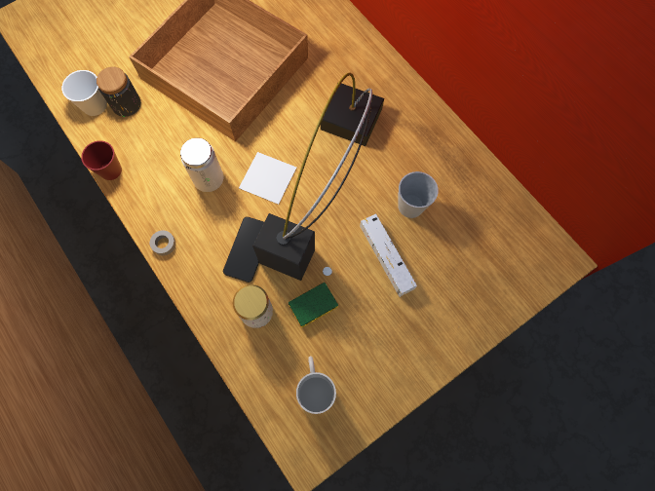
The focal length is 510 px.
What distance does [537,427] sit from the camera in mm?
1693

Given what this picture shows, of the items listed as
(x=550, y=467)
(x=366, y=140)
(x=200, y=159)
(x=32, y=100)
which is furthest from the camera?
(x=32, y=100)

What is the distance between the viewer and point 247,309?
103.3cm

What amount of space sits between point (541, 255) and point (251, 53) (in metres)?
0.888

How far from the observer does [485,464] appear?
1655 mm

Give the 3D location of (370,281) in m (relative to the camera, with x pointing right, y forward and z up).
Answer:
(0.098, 1.169, -0.081)

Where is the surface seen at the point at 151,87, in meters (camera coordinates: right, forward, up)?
(-0.459, 1.321, 0.413)

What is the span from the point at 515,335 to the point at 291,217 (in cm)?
99.7

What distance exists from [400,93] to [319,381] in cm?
74.8

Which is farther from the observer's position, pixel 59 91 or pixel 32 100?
pixel 32 100

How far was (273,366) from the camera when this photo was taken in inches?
43.55

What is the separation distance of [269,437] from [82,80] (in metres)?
0.969

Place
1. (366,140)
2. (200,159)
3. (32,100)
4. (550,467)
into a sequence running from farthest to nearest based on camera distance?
(32,100) → (550,467) → (366,140) → (200,159)

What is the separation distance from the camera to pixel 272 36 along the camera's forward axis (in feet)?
4.473

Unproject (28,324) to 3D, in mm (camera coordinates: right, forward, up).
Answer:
(-690, 1158, -183)

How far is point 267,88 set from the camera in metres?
1.254

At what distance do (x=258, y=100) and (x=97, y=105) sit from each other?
404 mm

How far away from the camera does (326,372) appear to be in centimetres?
110.5

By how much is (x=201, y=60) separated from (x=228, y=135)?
0.244m

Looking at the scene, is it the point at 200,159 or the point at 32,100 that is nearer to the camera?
the point at 200,159

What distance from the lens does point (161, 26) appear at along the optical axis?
127.3cm

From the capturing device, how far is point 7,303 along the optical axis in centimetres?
112.4
